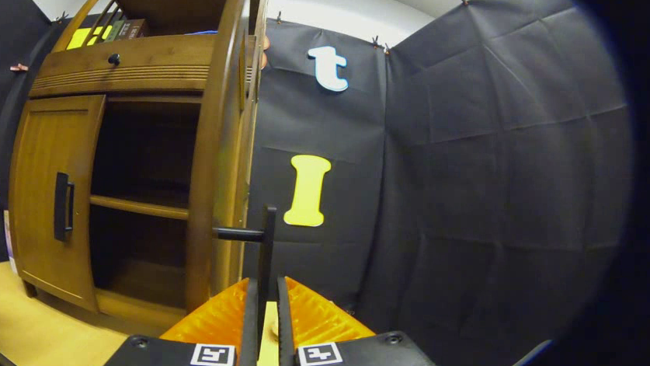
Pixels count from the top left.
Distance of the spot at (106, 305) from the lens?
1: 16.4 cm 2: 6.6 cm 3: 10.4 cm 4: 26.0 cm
1

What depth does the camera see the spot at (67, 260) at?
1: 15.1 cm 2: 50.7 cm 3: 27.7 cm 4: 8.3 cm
1

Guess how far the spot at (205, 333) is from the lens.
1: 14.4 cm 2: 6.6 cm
2

